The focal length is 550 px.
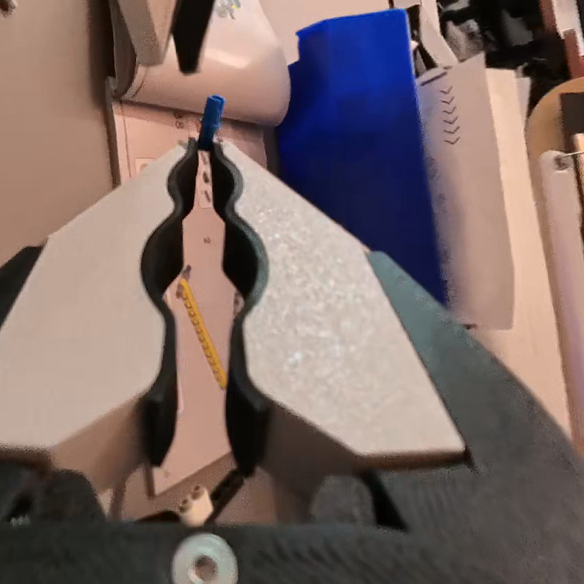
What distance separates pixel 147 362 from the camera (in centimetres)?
7.5

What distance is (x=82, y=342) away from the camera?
0.076 meters

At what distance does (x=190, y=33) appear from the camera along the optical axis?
0.142 metres

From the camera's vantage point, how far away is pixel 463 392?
7.9 centimetres

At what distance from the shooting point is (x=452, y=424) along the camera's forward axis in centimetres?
7.5

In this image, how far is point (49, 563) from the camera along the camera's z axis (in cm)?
5.3

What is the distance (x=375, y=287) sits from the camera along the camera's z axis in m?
0.092

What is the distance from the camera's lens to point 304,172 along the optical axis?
0.355m

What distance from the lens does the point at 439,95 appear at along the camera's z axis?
1.006 ft
